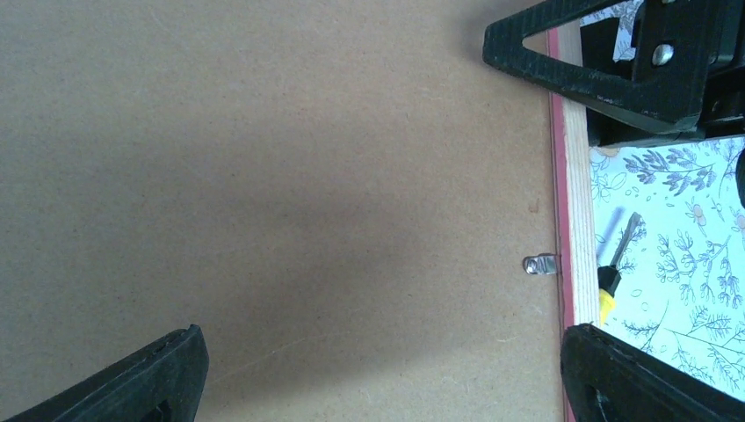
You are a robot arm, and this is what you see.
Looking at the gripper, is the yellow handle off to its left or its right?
Right
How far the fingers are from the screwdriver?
19.1 centimeters
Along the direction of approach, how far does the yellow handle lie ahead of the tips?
10.8 centimeters
